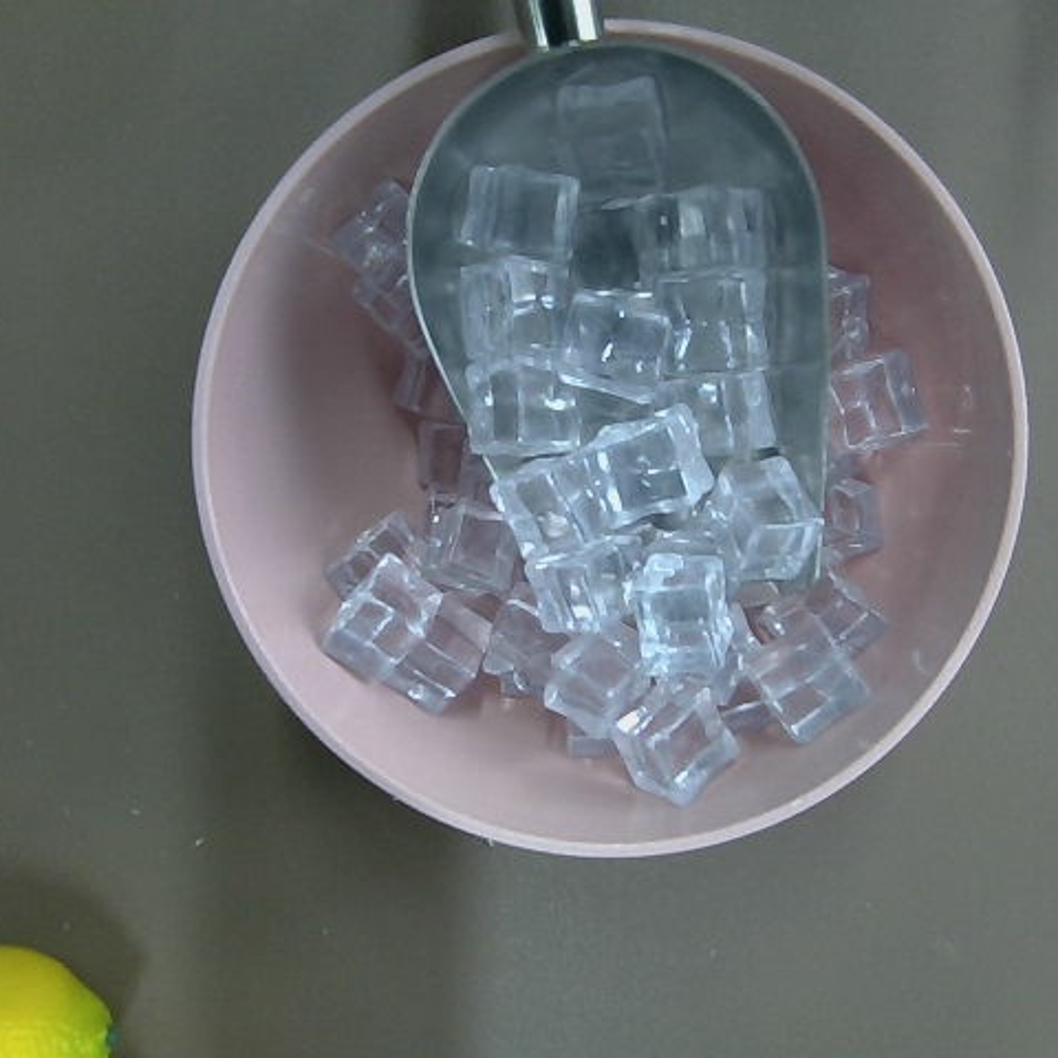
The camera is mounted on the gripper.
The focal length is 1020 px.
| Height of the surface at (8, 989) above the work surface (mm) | 41 |
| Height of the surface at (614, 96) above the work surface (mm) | 97 |
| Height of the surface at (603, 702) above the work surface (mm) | 75 |
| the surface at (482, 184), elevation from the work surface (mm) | 95 |
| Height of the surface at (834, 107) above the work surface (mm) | 93 |
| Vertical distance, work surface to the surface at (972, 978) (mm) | 0 |
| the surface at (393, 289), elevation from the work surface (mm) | 56 |
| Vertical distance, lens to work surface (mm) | 341 |
